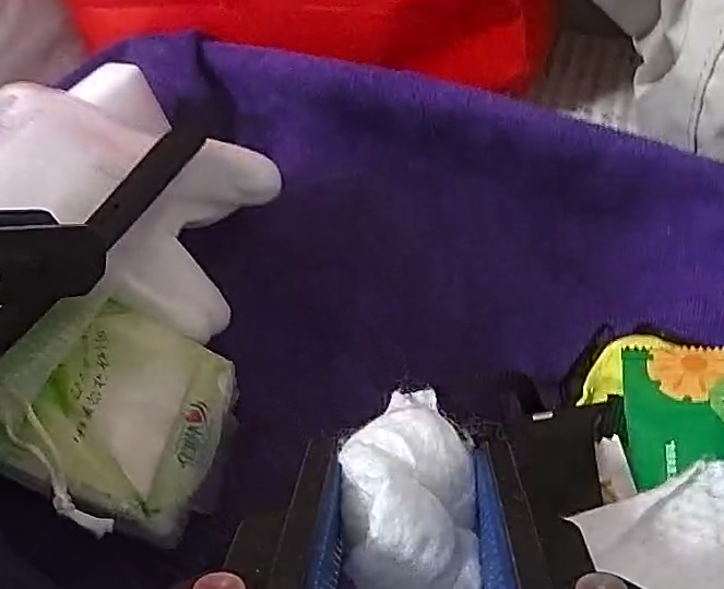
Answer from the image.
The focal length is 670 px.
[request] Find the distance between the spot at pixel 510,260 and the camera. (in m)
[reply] 0.216
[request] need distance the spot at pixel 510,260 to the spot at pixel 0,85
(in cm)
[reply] 27.7
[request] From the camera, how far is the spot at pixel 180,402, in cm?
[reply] 17.7
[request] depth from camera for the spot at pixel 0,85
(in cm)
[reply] 30.8
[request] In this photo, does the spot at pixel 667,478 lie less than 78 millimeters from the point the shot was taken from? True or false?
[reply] false
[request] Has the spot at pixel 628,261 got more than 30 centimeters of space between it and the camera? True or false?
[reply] false
